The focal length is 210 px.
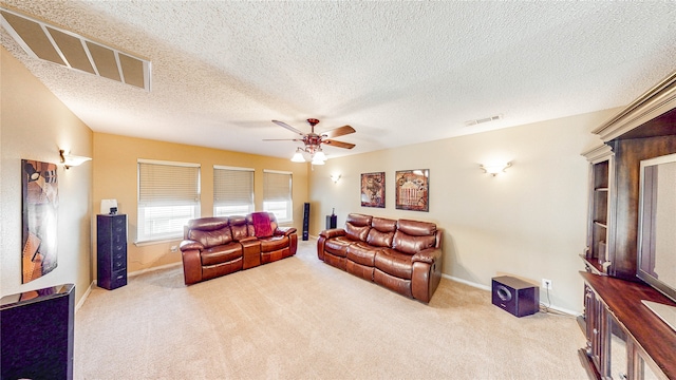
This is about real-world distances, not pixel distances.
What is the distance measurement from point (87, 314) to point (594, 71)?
548 cm

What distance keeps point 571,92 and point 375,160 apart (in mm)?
3072

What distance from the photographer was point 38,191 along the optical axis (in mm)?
1761

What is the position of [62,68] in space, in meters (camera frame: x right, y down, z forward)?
(-2.13, -0.95, 1.65)

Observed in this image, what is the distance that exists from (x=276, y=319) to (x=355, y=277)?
1.55 metres

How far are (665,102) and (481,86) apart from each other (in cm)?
99

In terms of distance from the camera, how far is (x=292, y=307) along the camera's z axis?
8.80 ft

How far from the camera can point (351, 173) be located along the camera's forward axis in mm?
5242

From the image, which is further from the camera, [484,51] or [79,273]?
[79,273]

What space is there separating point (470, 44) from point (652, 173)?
168 centimetres

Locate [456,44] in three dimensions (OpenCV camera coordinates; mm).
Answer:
(753, -921, 1346)

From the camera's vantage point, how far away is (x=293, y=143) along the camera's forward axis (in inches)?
158

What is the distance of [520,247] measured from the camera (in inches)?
114

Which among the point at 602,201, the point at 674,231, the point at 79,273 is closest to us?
the point at 674,231

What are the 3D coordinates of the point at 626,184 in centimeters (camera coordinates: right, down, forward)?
(232, -5, 171)

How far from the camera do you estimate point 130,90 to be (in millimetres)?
1993

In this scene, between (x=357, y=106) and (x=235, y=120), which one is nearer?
(x=357, y=106)

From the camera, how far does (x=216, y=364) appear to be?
182cm

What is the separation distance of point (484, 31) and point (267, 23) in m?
1.24

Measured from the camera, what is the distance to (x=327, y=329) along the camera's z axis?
89.3 inches

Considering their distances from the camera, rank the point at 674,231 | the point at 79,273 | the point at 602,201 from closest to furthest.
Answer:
the point at 674,231, the point at 602,201, the point at 79,273

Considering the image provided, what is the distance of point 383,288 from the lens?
321cm
